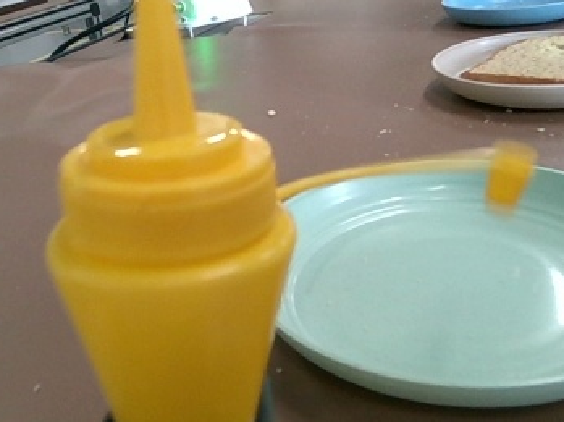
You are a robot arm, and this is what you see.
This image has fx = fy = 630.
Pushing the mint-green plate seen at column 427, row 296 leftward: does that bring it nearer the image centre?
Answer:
yes
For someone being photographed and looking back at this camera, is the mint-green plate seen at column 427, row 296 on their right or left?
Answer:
left
